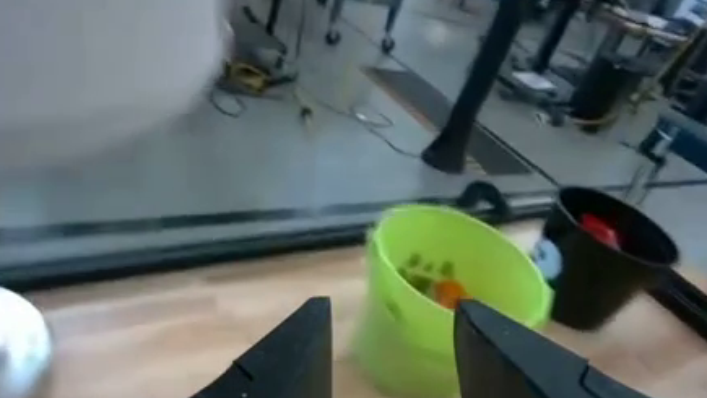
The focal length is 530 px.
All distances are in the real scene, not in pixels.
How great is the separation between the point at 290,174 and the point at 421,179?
0.757m

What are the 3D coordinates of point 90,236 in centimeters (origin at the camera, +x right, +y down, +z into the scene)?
(-85.8, 12.2, 169.2)

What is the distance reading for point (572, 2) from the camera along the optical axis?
4.318 m

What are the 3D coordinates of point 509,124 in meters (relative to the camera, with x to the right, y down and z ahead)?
(1.159, -0.552, 3.971)

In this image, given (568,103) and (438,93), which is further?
(568,103)

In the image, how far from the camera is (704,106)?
3.308ft

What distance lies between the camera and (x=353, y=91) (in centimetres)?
354.2

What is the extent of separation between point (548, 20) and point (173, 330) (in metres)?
5.056

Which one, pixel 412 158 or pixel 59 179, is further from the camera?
pixel 412 158

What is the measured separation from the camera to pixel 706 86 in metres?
1.003

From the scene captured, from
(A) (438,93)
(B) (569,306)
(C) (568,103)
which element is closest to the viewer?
(B) (569,306)

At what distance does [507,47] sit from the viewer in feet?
8.764

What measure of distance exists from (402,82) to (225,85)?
152.0 cm

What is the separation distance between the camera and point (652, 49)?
4554mm

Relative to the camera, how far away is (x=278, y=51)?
3.484 meters

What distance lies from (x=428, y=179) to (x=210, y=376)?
2492mm

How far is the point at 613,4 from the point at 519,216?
4.290m

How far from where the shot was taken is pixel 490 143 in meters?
3.550

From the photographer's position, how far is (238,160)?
2.381 meters

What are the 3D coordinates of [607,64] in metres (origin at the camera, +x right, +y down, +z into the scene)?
(2.046, -1.086, 4.324)

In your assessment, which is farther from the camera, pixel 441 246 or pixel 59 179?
pixel 59 179

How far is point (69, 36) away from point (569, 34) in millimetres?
5769

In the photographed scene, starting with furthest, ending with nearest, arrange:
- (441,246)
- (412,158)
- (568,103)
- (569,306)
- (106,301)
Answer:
(568,103) > (412,158) > (569,306) > (441,246) > (106,301)
